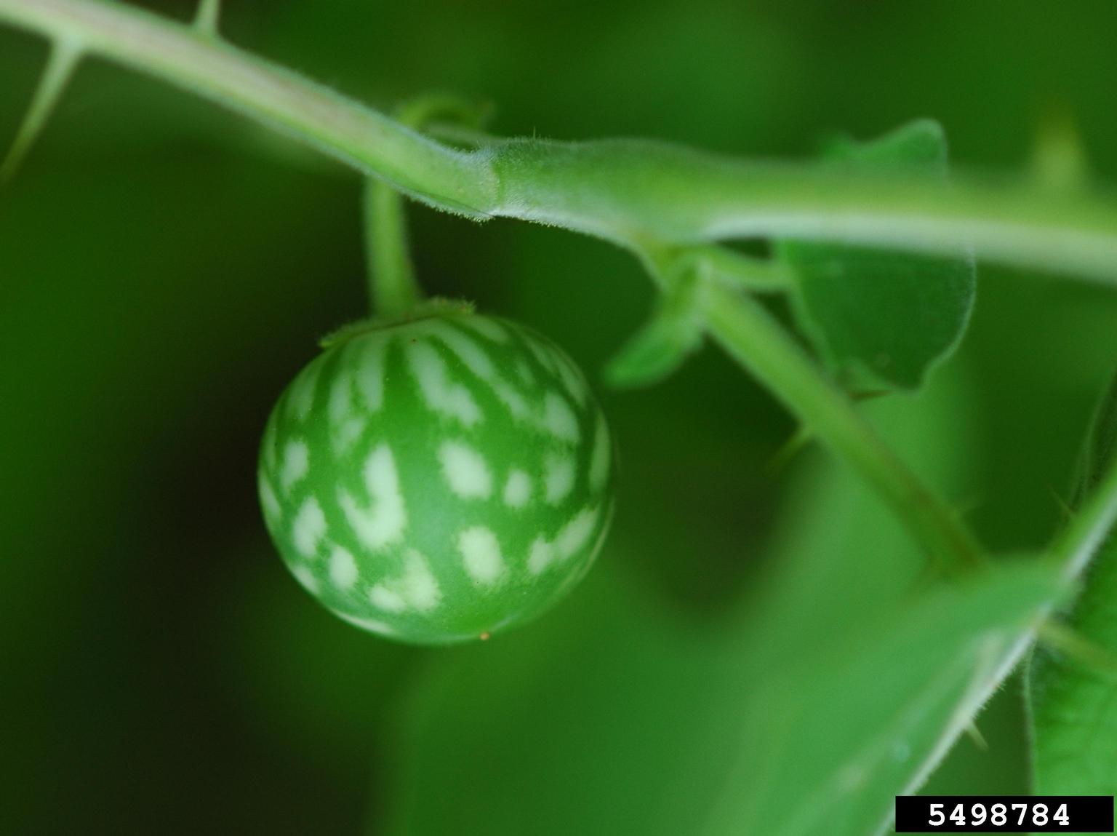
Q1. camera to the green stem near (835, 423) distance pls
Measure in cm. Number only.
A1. 13.0

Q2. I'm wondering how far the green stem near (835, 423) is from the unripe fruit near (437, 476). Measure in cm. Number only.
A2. 2.9

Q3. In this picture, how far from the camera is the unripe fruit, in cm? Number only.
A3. 13.3

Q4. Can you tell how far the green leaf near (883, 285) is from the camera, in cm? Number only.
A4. 13.7

